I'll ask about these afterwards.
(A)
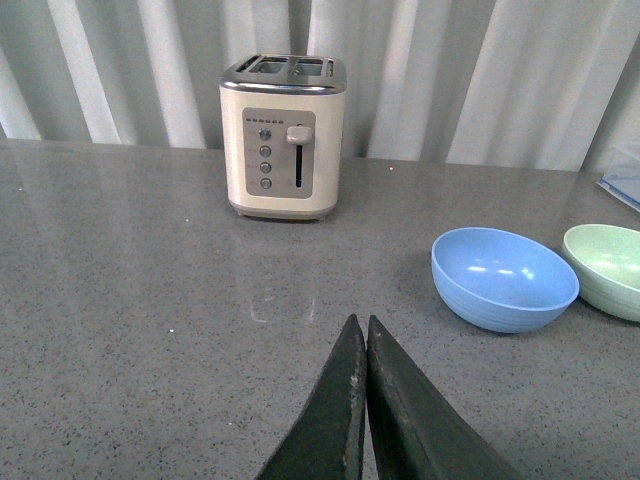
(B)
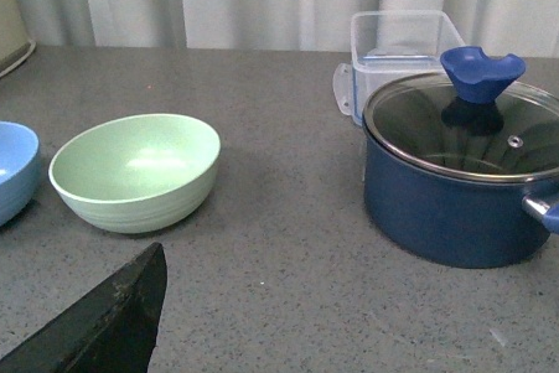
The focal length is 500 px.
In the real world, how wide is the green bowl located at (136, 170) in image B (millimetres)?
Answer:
128
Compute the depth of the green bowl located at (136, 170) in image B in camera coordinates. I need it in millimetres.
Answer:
459
